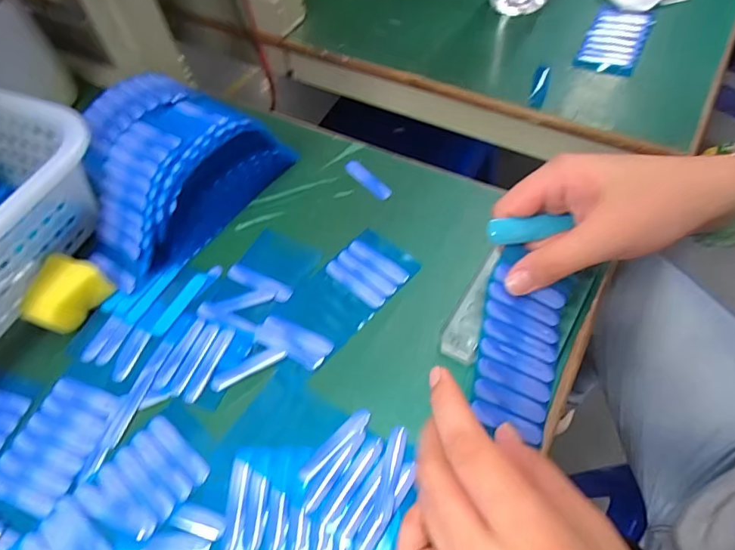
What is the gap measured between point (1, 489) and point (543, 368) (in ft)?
1.045

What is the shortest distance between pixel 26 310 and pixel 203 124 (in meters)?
0.169

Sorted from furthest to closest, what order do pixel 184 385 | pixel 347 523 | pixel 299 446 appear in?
pixel 184 385 → pixel 299 446 → pixel 347 523

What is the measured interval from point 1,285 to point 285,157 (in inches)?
8.49

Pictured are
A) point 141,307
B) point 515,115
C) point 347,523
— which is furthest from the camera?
point 515,115

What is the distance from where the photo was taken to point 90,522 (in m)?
0.253

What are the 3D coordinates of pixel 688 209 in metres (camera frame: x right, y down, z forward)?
(0.164, -0.033, 0.234)

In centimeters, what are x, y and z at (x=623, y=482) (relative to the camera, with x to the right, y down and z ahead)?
(34.7, 28.1, 61.7)

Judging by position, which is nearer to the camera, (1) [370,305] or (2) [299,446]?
(2) [299,446]

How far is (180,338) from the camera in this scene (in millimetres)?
310

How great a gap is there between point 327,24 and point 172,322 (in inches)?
22.00

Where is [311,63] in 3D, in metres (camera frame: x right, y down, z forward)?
(-0.062, -0.233, 0.514)

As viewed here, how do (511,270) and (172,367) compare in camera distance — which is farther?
(172,367)

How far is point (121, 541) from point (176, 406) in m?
0.074

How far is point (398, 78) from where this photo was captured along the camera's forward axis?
464 mm

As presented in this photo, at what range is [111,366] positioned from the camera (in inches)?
12.01

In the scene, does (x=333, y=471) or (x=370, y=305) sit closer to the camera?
(x=333, y=471)

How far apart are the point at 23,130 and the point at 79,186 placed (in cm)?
6.4

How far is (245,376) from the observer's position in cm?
29.0

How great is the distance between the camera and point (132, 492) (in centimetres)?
25.9

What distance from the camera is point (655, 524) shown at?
17.08 inches

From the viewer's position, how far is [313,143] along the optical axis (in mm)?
409

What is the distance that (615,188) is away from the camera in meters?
0.241
